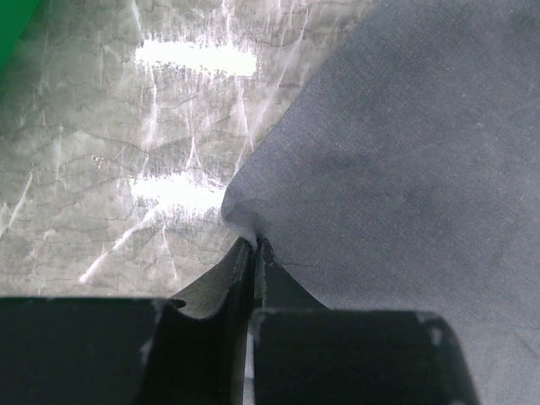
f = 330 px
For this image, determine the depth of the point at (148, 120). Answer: Approx. 134mm
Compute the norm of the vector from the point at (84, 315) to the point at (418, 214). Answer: Approx. 136mm
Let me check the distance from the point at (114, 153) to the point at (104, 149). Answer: Approx. 4mm
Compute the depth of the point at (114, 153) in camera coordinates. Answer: Approx. 140mm
